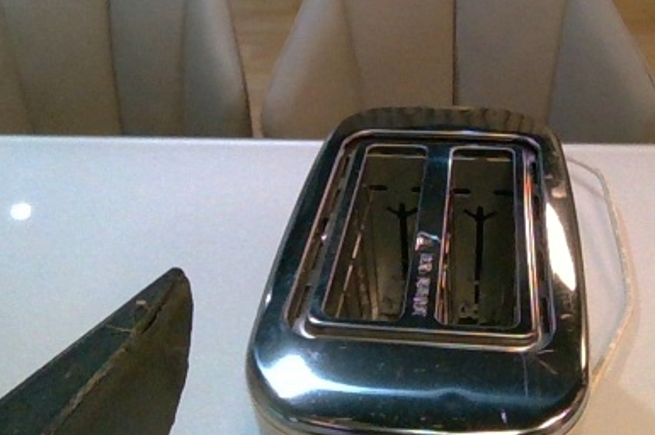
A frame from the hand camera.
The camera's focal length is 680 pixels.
Q1. In gripper terms, how much left/right and up/down until the tool tip points at the toaster?
A1. Approximately 0.006 meters to the left and 0.145 meters down.

Q2. what's the forward distance to the toaster from the fingertips along the gripper's axis
A2. Roughly 0.126 meters.

